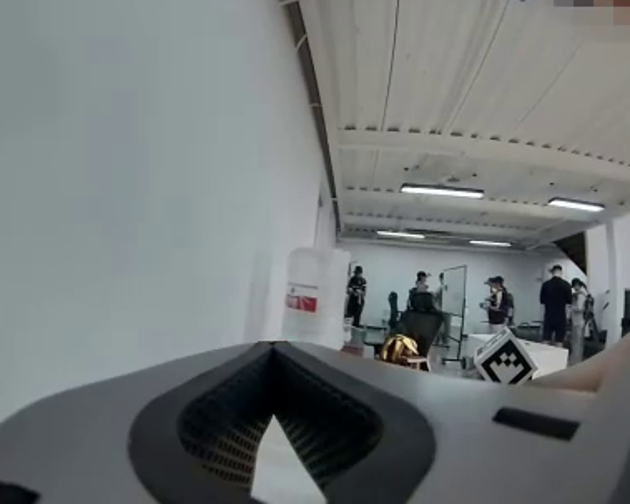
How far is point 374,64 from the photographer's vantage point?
1773mm

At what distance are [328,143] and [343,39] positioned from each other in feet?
4.81

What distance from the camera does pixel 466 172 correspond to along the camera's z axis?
351.1 centimetres

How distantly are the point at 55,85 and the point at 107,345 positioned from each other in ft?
1.60

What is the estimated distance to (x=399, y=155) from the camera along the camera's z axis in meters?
3.26

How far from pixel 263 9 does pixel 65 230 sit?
130.9 centimetres

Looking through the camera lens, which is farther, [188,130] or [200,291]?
[200,291]

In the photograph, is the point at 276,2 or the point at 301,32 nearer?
the point at 276,2

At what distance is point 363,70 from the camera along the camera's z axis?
1866 millimetres

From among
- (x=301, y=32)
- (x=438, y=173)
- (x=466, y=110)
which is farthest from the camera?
(x=438, y=173)

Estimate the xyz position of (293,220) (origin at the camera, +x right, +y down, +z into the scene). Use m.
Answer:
(-0.163, -0.241, 1.900)

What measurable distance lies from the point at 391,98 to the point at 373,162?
4.495ft

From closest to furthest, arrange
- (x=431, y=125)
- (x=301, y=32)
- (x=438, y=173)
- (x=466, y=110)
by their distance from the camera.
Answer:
1. (x=301, y=32)
2. (x=466, y=110)
3. (x=431, y=125)
4. (x=438, y=173)

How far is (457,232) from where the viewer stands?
568.5 centimetres

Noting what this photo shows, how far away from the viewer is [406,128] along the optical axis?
105.25 inches

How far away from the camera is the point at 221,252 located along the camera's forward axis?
839 millimetres

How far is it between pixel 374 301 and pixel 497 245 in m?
3.46

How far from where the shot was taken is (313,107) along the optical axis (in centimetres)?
227.5

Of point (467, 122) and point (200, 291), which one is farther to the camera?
point (467, 122)

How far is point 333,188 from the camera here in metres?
4.42

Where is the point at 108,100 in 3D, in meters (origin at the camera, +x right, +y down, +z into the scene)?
(-0.371, -0.273, 0.311)

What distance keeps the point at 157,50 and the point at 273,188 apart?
3.167 feet

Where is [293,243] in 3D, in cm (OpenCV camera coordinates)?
(-16.9, -6.4, 197.7)
